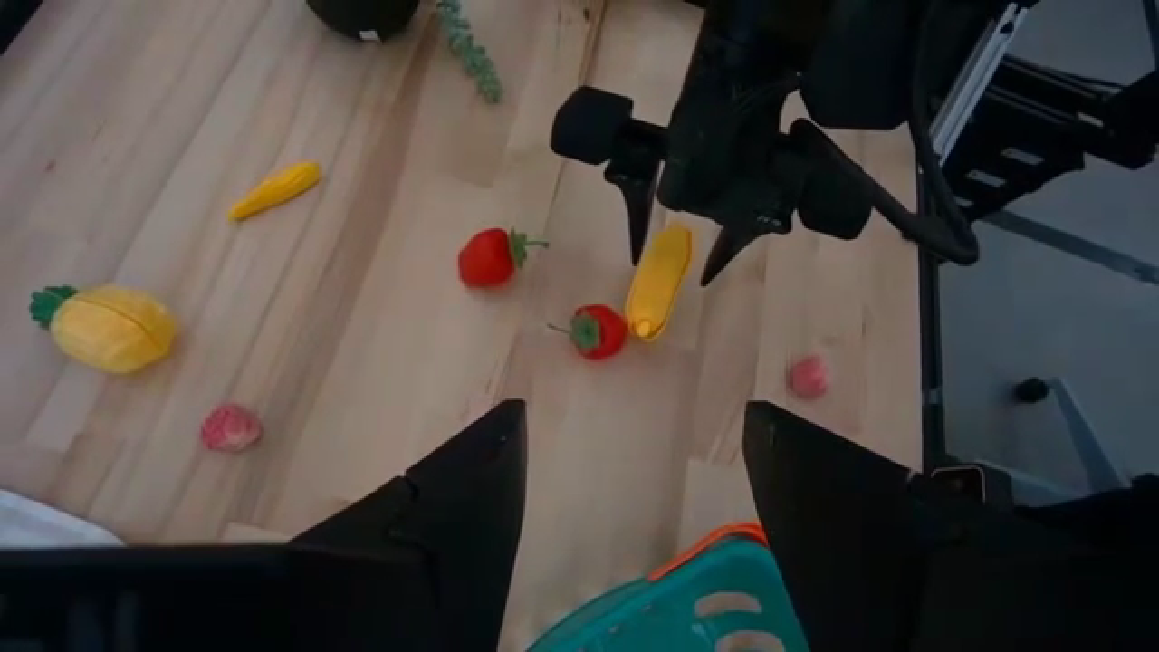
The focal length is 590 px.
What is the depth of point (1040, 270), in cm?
181.6
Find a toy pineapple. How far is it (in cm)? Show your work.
Position in the image: (114, 328)
Edges: (92, 366), (111, 285)
Span in pixels = sqrt((111 - 92)^2 + (366 - 285)^2) = 83 px
Real span: about 4.7 cm
Depth = focal length * real span / span in pixels = 590 * 4.7 / 83 = 33.4 cm
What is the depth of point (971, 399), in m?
1.578
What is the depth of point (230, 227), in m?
0.397
